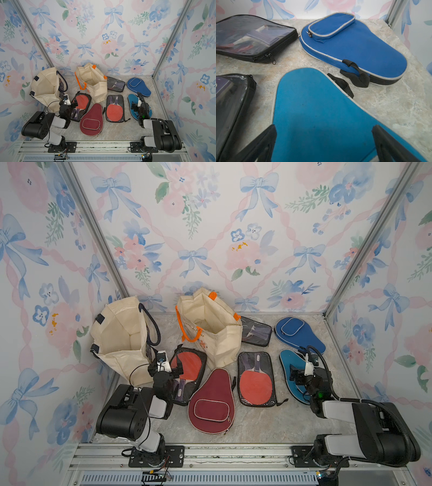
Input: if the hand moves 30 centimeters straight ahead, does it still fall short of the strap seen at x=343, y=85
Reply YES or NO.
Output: NO
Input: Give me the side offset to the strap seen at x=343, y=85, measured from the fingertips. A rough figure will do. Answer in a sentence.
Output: Measured left/right from the fingertips, the strap seen at x=343, y=85 sits 3 centimeters right.
